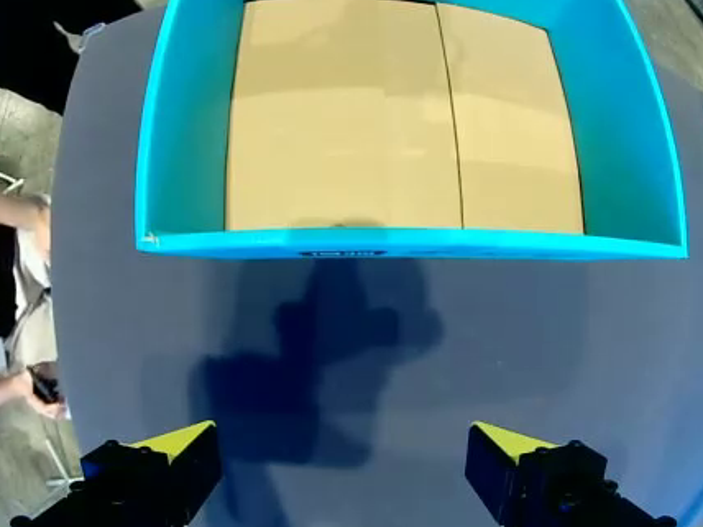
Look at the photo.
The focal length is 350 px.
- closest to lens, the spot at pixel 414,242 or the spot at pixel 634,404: the spot at pixel 414,242
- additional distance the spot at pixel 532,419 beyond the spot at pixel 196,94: 0.09m
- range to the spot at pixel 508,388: 0.31m
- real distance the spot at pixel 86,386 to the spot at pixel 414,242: 0.38m
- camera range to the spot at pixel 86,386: 0.29m
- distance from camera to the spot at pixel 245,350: 0.30m
